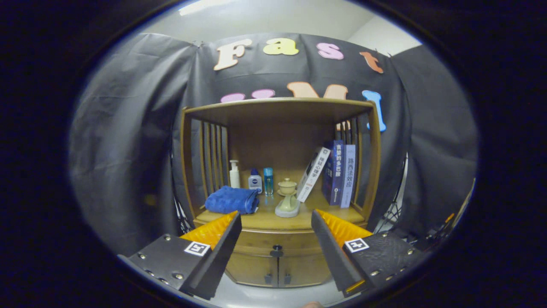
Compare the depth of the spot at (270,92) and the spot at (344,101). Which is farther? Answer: the spot at (270,92)
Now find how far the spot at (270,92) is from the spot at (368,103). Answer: 538 mm
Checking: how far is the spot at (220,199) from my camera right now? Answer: 423 mm
